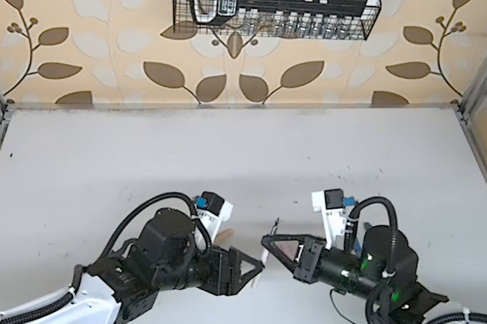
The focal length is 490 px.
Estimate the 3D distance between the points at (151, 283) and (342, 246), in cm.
29.9
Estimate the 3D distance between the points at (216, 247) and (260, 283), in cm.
11.4
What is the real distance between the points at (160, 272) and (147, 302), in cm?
5.3
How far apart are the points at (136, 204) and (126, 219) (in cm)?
3.0
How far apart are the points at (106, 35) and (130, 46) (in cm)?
6.0
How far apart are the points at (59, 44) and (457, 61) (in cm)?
92.0
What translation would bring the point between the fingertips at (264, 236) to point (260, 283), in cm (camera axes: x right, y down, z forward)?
-0.7, 7.5, -0.4
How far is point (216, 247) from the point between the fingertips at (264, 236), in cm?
9.9
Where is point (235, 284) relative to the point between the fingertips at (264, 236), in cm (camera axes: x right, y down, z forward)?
-5.2, 5.9, -7.6
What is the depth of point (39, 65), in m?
1.176
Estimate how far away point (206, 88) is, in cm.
121.9
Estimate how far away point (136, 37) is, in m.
1.105
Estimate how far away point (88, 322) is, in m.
0.560
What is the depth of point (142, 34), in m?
1.096
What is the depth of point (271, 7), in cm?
85.9
